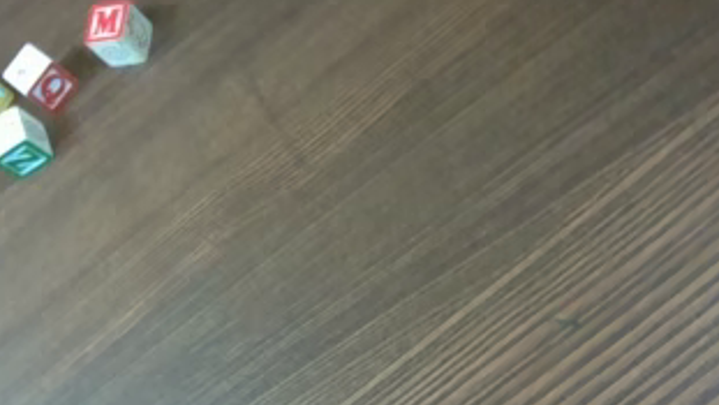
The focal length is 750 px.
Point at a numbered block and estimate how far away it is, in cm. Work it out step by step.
Pixel: (119, 28)
Opposite edges: (86, 33), (151, 33)
Size in pixels = 151 − 86 = 65 px
True size ≈ 4.1 cm
Depth = focal length × true size / size in pixels = 750 × 4.1 / 65 = 47.3 cm
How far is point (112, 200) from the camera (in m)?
0.482
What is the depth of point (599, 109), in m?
0.394
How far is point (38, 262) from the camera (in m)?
0.487
